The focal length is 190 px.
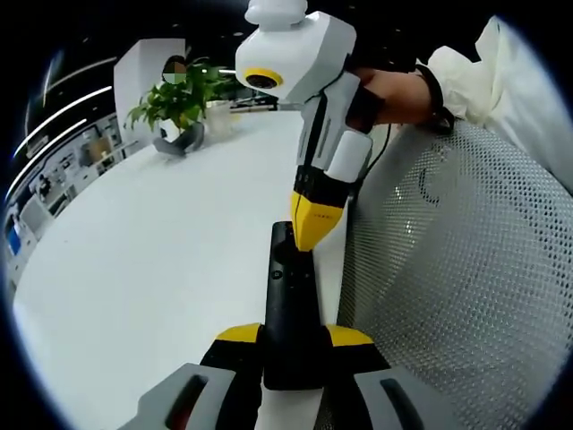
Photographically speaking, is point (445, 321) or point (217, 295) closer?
point (445, 321)

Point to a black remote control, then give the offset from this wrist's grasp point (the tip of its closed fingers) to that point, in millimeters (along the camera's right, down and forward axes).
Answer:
[288, 300], offset (-3, -1, 3)

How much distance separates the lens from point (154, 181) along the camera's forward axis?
333mm

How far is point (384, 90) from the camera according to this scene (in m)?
0.093

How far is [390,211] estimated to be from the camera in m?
0.161

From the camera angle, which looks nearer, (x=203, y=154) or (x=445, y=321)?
(x=445, y=321)

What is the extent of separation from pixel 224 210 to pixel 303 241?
0.469ft

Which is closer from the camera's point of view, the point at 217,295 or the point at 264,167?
the point at 217,295

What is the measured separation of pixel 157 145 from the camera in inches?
14.93

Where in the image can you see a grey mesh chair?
(466, 269)

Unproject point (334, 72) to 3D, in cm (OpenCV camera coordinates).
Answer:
(2.2, -9.1, 7.9)

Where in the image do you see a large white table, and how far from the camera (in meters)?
[152, 251], 0.178 meters

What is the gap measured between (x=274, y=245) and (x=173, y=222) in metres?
0.160

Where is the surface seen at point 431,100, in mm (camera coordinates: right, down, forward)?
(110, -106, 97)

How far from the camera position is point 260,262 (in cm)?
17.1

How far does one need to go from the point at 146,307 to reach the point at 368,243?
0.735 ft

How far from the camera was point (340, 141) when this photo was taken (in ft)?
0.306

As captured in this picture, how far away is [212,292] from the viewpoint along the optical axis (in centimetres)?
14.5

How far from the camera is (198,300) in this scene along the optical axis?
0.452ft

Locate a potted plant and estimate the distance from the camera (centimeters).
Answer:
(177, 100), 39.3 centimeters

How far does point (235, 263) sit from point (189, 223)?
0.334 feet
